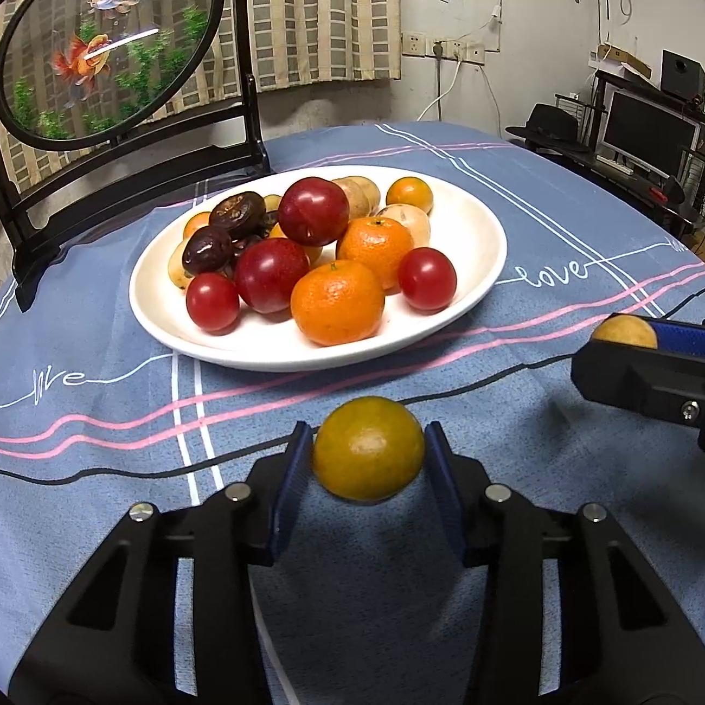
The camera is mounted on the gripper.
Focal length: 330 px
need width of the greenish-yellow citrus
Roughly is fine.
4 cm
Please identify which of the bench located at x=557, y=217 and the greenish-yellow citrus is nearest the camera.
the greenish-yellow citrus
